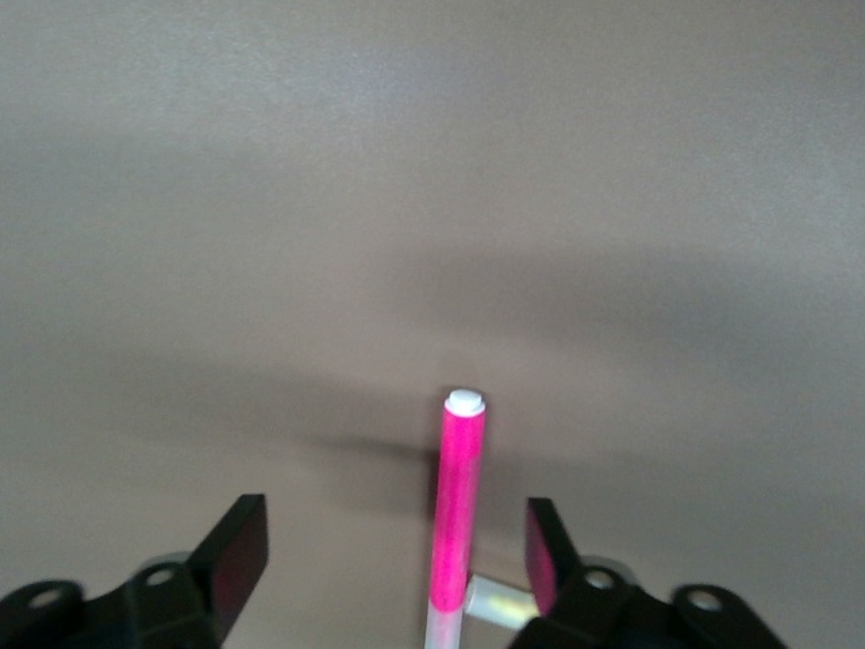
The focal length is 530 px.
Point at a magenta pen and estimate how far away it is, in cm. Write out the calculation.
Location: (456, 507)
Endpoints: (433, 518), (474, 521)
Apparent size = √((474 - 433)² + (521 - 518)²) = 41 px
Actual size ≈ 1.6 cm
Depth = focal length · actual size / apparent size = 530 · 1.6 / 41 = 20.7 cm
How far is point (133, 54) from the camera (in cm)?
17.9
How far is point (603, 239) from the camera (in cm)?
18.5
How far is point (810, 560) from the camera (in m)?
0.213
